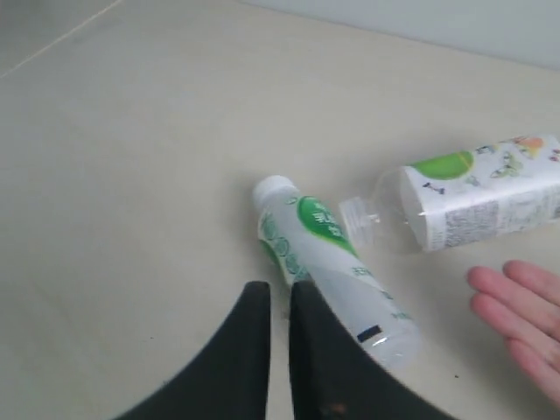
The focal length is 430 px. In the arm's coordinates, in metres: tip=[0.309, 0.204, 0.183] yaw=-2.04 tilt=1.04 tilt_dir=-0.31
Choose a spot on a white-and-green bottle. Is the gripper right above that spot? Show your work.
White-and-green bottle: at (302, 236)
Where the gripper would land: below the image
Offset right in the image ≈ -0.023 m
Offset up in the image ≈ 0.124 m
Image right, in the arm's axes = (cos(yaw), sin(yaw)) = (cos(-2.04), sin(-2.04)) = (-0.452, -0.892)
Image up, in the arm's axes = (-sin(yaw), cos(yaw)) = (0.892, -0.452)
Move = offset right * image right + offset up * image up = -0.023 * (-0.452, -0.892) + 0.124 * (0.892, -0.452) = (0.121, -0.036) m
Target = tip + move = (0.309, 0.204) + (0.121, -0.036) = (0.430, 0.168) m
Length of the move = sqrt(0.121^2 + (-0.036)^2) = 0.126 m
Lined up (within 0.02 m)? 0.126 >= 0.02, so no
